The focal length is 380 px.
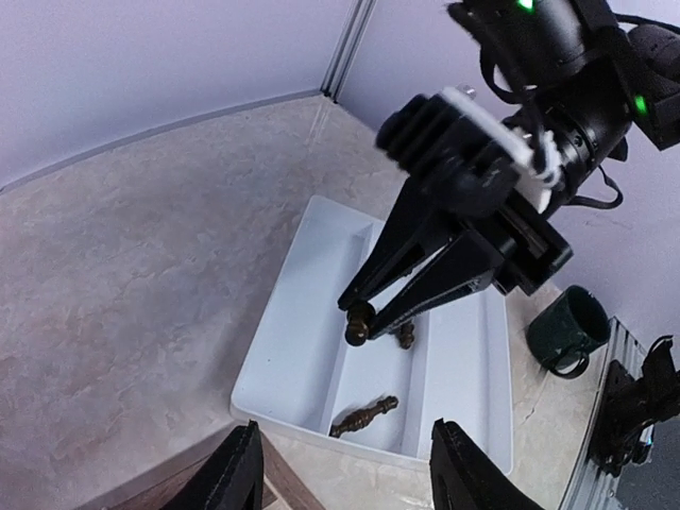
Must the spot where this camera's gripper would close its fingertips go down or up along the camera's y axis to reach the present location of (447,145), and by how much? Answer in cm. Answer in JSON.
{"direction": "up", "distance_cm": 8.2}

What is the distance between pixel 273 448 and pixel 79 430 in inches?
6.35

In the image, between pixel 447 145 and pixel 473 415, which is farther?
pixel 473 415

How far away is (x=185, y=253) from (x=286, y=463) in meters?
0.233

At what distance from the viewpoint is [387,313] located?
0.184 m

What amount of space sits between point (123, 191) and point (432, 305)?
0.384 m

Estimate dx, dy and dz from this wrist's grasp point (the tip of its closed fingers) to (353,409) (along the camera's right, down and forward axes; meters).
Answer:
(0.010, 0.089, 0.228)

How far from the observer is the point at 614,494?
0.327 metres

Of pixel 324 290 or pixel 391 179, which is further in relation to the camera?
pixel 391 179

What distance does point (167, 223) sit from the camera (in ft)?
1.265

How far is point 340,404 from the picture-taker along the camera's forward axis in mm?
322

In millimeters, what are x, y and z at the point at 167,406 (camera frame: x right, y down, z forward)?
(-143, 124, 270)

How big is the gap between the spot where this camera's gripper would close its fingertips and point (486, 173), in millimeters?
85

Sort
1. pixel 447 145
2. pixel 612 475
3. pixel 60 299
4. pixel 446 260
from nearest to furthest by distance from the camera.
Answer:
pixel 447 145, pixel 446 260, pixel 60 299, pixel 612 475

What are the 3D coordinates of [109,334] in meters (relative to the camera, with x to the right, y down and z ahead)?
(-0.207, 0.070, 0.288)

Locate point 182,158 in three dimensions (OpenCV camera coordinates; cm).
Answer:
(-21.1, -12.8, 45.7)

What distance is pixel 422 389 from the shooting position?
0.344 meters

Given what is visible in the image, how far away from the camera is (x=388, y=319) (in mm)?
184

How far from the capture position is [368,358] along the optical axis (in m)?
0.362

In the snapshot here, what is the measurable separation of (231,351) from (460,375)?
0.242m

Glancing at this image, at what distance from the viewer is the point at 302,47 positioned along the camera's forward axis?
2.025ft

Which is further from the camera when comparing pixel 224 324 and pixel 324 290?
pixel 324 290

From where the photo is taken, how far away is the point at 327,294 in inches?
15.63

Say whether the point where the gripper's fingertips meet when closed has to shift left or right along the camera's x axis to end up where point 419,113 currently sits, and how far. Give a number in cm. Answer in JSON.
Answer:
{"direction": "right", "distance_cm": 2.2}

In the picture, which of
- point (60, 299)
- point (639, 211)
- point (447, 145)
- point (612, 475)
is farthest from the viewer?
point (639, 211)

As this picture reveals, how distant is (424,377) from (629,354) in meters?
0.467

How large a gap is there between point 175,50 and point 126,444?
18.89 inches
